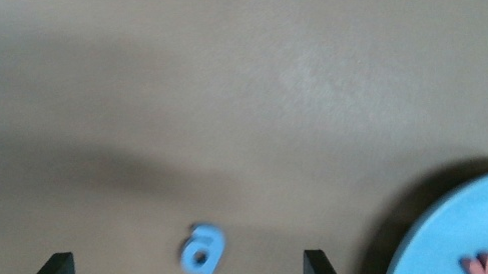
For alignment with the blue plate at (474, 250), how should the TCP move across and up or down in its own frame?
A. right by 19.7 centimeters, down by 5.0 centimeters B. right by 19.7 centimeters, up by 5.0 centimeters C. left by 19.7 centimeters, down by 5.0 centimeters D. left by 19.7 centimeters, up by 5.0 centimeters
A.
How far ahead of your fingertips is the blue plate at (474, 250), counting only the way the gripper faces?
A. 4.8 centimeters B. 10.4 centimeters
B.
